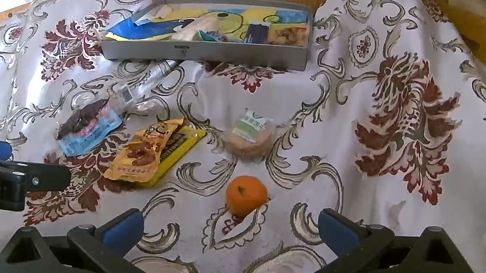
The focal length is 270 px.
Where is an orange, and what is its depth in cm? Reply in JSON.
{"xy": [246, 194], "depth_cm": 22.0}
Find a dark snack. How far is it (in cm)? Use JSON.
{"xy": [88, 126], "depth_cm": 32.3}
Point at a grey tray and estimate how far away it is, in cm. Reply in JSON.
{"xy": [206, 54], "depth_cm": 37.8}
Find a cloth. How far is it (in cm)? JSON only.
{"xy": [408, 113], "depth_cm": 19.7}
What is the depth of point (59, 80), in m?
0.379
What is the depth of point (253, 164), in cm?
27.6
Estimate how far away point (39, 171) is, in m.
0.141
